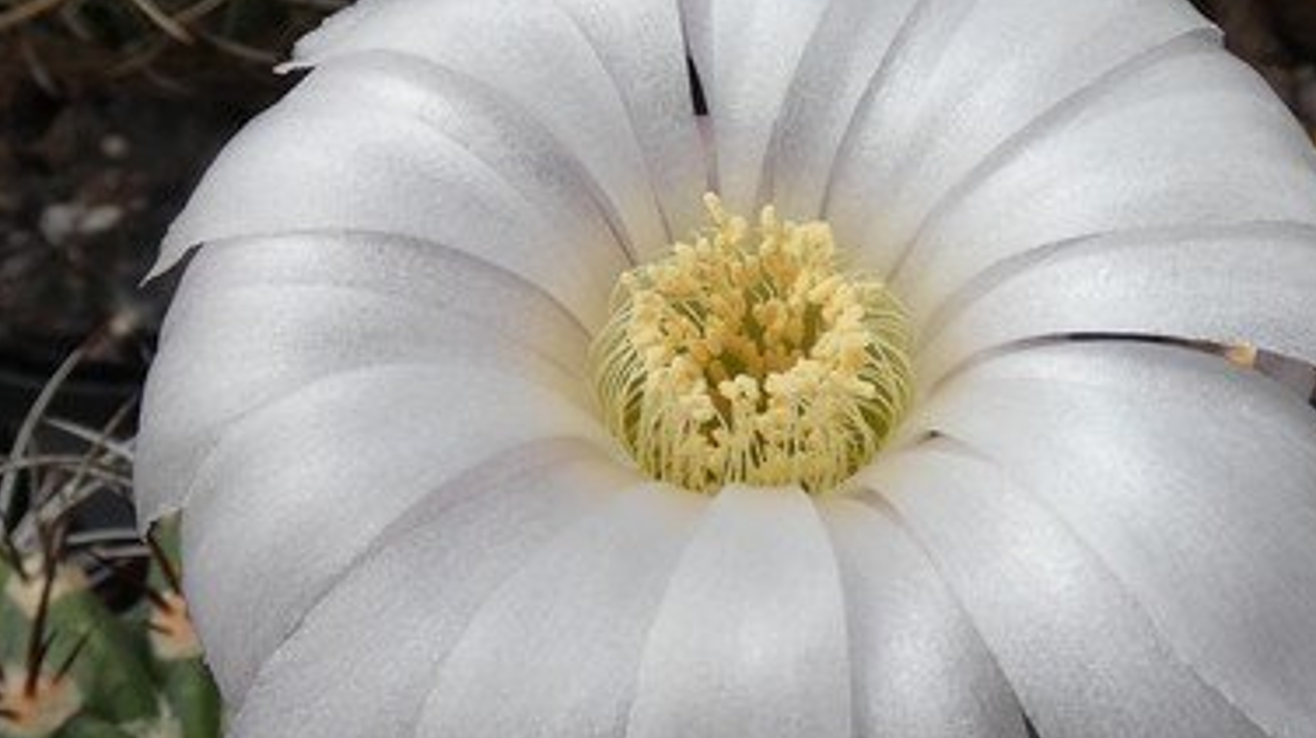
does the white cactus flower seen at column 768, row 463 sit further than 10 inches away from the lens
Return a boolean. false
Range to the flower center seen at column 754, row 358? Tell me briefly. Around 8 inches.
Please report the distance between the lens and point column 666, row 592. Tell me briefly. 7 inches from the camera.
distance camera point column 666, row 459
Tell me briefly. Approximately 8 inches.
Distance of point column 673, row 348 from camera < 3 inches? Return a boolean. false
